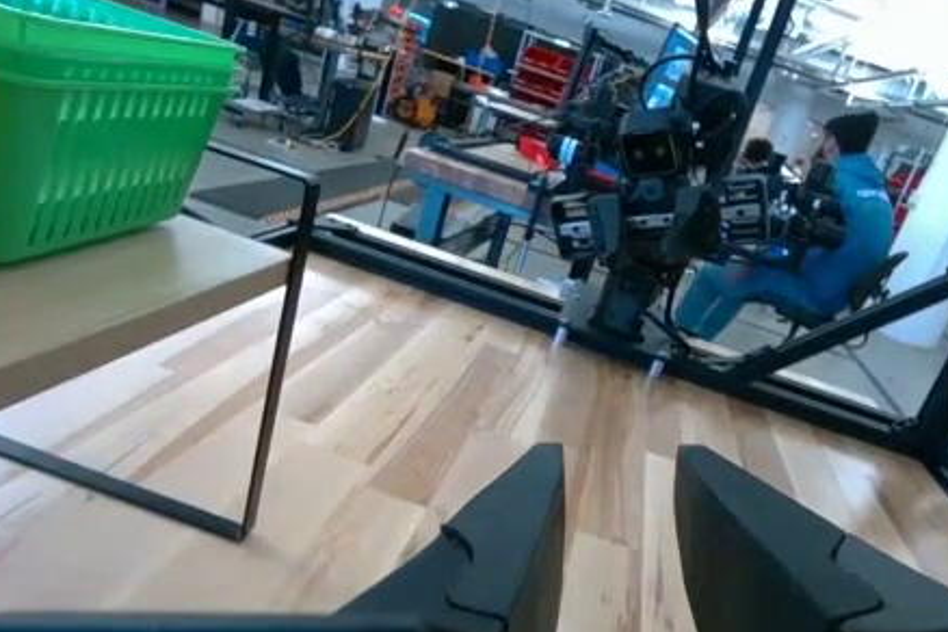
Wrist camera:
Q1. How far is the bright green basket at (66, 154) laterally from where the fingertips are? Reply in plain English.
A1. Just about 15.0 cm left.

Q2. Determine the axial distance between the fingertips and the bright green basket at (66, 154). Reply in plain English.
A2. 10.3 cm along the approach axis.

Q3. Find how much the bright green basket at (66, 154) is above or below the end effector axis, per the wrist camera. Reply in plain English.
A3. Go 4.2 cm up.

